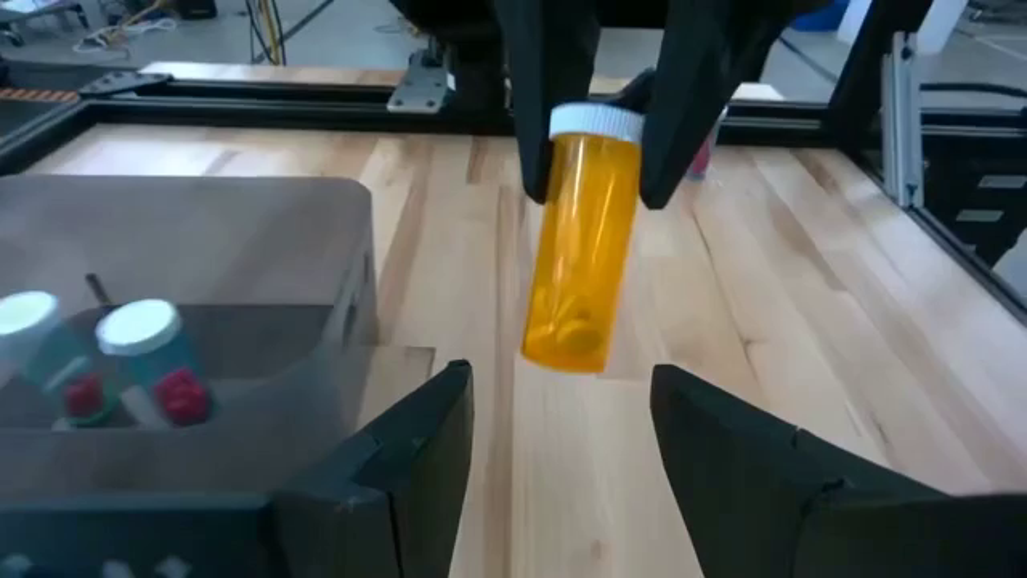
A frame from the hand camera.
With a depth crop keeping only points farther than some threshold, which of the white cap seen at (x=140, y=326) or the orange bottle seen at (x=594, y=129) could be kept while the other is removed?
A: the white cap
B: the orange bottle

A: the white cap

Suppose I mirror this picture across its horizontal axis. Would the white cap seen at (x=140, y=326) then appear on the left or right?
A: left
B: right

A: left

If this picture were projected onto a translucent screen, which side would the white cap seen at (x=140, y=326) be on for someone watching from behind it: left or right?
A: left
B: right

B: right

